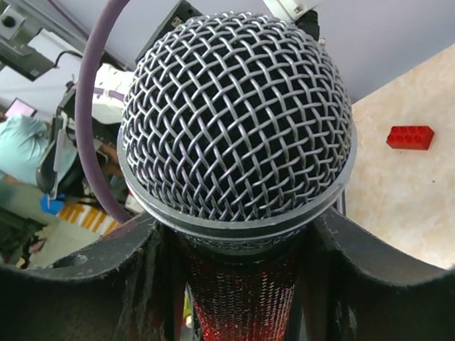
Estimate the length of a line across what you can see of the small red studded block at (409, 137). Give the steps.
True span ≈ 6.6 cm
Edges: (387, 137), (432, 137)
Span in pixels = 432 - 387 = 45 px
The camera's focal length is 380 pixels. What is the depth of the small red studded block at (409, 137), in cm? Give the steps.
Distance = focal length · true span / span in pixels = 380 · 6.6 / 45 = 55.7 cm
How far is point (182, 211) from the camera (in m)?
0.083
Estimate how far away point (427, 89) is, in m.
0.616
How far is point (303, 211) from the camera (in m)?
0.083
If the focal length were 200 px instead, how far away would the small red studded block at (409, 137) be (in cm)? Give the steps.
Distance = focal length · true span / span in pixels = 200 · 6.6 / 45 = 29.3 cm
